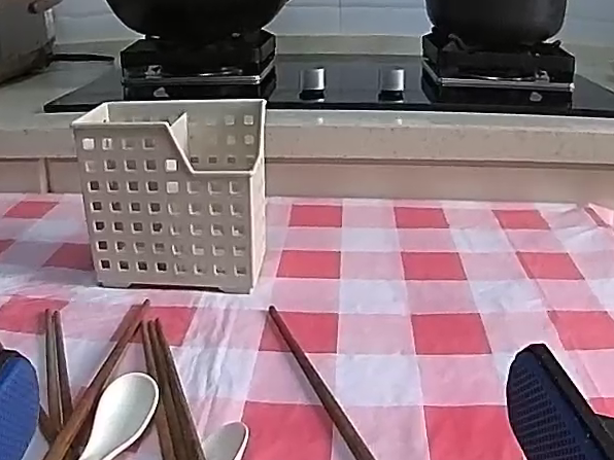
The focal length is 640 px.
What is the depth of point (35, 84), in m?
1.002
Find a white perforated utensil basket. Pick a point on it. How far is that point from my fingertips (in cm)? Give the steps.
Where the fingertips would meet: pixel (279, 364), depth ≈ 12.9 cm
White perforated utensil basket: pixel (169, 174), depth ≈ 49.3 cm
Ahead = object depth - fingertip depth = 49.3 - 12.9 = 36.4 cm
Right of the fingertips ≈ -8.2 cm
Down from the fingertips ≈ -4.8 cm
Total distance = √(ahead² + right² + down²) = √(36.4² + (-8.2)² + (-4.8)²) = 37.6 cm
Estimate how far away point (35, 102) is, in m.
0.861
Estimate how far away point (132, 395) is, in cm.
37.3
